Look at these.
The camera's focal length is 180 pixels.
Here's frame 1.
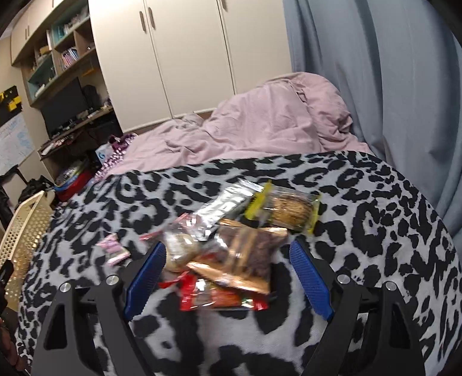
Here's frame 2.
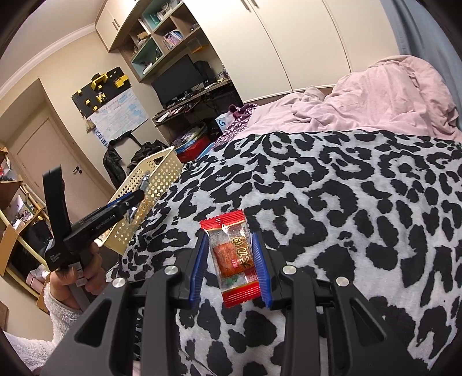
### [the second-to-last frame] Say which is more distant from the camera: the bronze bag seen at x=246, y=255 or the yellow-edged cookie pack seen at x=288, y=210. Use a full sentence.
Comparing how far the bronze bag seen at x=246, y=255 and the yellow-edged cookie pack seen at x=288, y=210 are from the camera, the farther is the yellow-edged cookie pack.

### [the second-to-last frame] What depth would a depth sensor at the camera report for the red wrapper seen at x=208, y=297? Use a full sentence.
The estimated depth of the red wrapper seen at x=208, y=297 from the camera is 128 mm.

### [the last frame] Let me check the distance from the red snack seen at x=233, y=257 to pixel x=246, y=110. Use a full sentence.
distance from the red snack seen at x=233, y=257 to pixel x=246, y=110 is roughly 1390 mm

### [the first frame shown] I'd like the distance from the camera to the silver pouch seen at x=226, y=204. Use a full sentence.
From the lens, the silver pouch seen at x=226, y=204 is about 202 mm away.

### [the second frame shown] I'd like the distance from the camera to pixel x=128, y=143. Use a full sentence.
The picture puts pixel x=128, y=143 at a depth of 1727 mm.

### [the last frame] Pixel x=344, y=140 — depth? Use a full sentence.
From the lens, pixel x=344, y=140 is about 225 mm away.

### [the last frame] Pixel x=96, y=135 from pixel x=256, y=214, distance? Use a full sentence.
Going straight from pixel x=96, y=135 to pixel x=256, y=214 covers 2290 mm.

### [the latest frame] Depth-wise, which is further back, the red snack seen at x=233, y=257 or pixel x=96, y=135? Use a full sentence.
Between pixel x=96, y=135 and the red snack seen at x=233, y=257, the one that lies farther from the camera is pixel x=96, y=135.

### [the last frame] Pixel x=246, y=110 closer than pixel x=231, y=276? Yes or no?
No.

